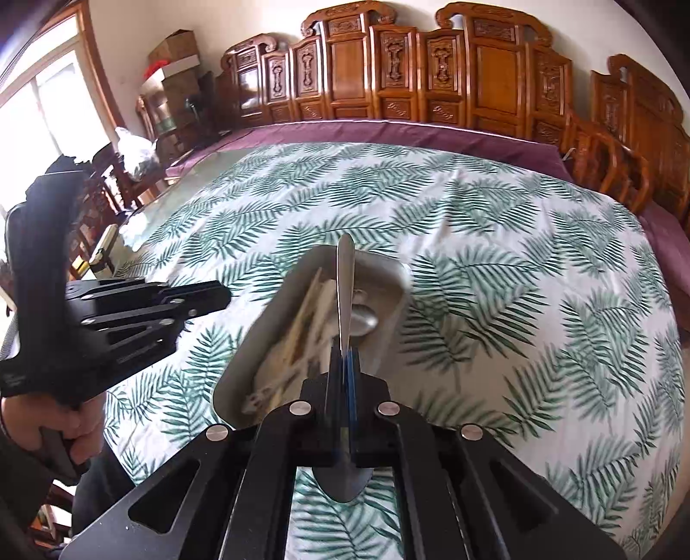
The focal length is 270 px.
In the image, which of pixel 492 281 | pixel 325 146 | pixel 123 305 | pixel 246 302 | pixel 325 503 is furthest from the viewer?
pixel 325 146

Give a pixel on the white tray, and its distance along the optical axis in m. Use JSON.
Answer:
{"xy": [242, 371], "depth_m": 0.229}

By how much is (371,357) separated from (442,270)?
0.467 ft

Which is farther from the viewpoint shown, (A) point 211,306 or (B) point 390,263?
(B) point 390,263

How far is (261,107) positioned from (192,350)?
63.35 inches

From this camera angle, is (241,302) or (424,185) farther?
(424,185)

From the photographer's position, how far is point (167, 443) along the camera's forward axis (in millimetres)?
218

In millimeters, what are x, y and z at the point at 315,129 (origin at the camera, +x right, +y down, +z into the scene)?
(-131, -744, 1062)

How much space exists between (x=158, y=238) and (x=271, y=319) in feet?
1.505

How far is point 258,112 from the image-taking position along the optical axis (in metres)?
1.332

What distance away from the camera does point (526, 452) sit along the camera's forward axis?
0.542ft

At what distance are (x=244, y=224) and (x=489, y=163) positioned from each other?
51.7 centimetres

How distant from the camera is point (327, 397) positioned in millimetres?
87

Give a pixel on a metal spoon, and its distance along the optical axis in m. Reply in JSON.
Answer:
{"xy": [345, 293], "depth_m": 0.141}

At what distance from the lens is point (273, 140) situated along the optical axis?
1.083m

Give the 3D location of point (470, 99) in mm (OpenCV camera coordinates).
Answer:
(537, -812, 813)

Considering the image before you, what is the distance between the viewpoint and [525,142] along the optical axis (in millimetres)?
764

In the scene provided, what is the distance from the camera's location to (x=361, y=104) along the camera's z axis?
1.063 m

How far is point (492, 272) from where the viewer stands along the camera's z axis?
11.57 inches
